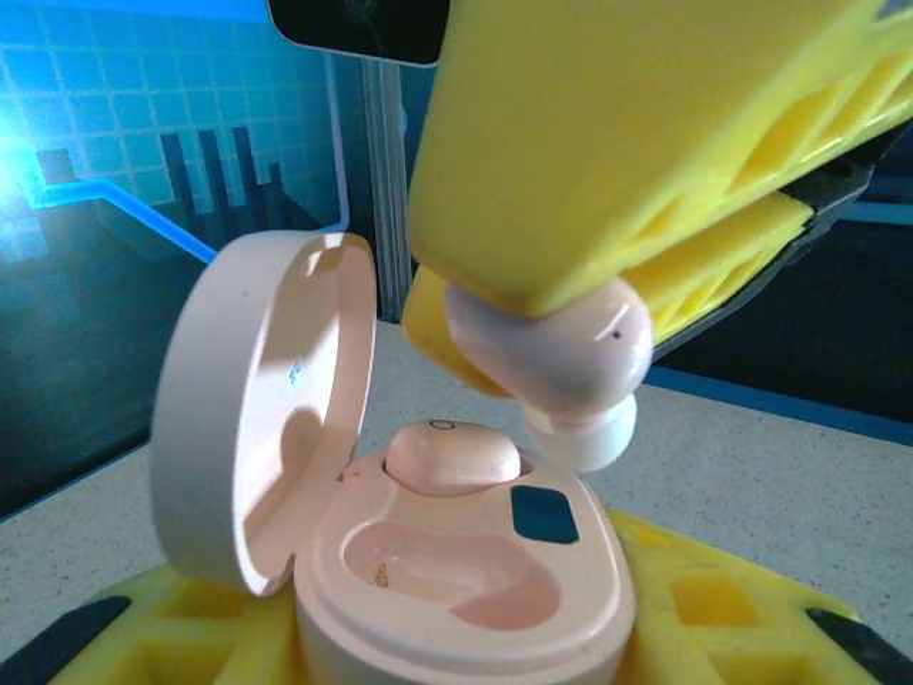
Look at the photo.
Operator: Which way would you flick the lid at (x=251, y=336), left or right from the camera's view, to shrink its gap to the seated earbud at (x=435, y=457)?
(A) left
(B) right
Robot: B
Operator: Would it be wrong to say the lid at (x=251, y=336) is in the right half of the picture?
(A) no
(B) yes
Robot: B
Operator: With focus locked on the lid at (x=251, y=336), does the seated earbud at (x=435, y=457) sit behind the focus or in front of the focus?
(A) behind the focus
(B) in front of the focus
Robot: A
Operator: In 'the seated earbud at (x=435, y=457) is ___ the camera than the lid at (x=251, y=336)', which phrase, farther from or closer to, would make the sentence wrong?
(A) farther from
(B) closer to
Robot: B
